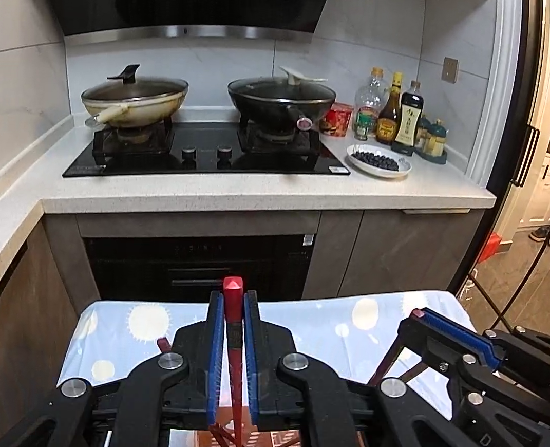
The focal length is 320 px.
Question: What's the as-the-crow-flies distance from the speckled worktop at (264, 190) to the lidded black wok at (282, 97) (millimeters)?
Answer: Straight line: 261 mm.

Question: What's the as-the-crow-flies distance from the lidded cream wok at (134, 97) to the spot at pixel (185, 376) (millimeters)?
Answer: Straight line: 799 mm.

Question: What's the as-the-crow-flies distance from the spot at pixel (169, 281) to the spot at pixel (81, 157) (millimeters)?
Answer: Straight line: 429 mm.

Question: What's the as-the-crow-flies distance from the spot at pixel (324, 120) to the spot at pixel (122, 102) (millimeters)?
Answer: Straight line: 699 mm.

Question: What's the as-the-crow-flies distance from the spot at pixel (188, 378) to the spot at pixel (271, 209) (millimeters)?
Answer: Straight line: 647 mm.

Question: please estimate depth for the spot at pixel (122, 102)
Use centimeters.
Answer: 68.1 cm.

